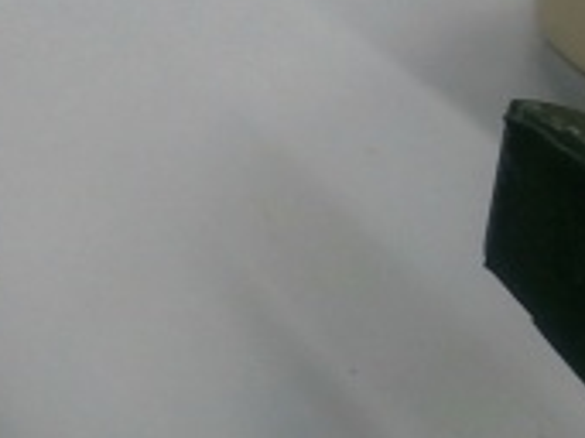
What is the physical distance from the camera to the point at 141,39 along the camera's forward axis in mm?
230

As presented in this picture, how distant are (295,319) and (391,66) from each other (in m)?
0.081

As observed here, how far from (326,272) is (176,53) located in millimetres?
87

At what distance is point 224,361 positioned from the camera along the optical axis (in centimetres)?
17.8

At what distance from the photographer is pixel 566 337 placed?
97 mm

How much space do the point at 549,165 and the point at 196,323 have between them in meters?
0.107

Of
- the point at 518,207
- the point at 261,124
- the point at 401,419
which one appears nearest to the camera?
the point at 518,207

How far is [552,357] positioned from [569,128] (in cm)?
8.9

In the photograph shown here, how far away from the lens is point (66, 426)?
6.77 inches

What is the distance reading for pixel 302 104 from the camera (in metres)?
0.213

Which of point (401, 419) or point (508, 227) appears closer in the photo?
point (508, 227)

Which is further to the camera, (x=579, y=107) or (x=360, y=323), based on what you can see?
(x=579, y=107)

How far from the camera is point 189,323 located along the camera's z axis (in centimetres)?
18.3

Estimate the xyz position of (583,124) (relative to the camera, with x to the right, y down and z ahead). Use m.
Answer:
(0.036, -0.012, 0.099)

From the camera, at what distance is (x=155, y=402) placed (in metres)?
0.174

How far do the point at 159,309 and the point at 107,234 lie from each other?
2.7 cm

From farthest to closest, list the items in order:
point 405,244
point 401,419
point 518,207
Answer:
point 405,244 → point 401,419 → point 518,207

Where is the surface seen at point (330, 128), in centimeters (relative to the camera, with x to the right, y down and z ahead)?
(1.0, -2.5, 20.8)

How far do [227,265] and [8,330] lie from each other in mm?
59

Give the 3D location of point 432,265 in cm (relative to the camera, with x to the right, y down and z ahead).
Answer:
(3.3, 1.1, 18.6)

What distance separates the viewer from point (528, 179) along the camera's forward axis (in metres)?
0.101

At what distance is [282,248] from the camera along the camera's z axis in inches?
7.53

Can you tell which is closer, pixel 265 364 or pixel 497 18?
pixel 265 364
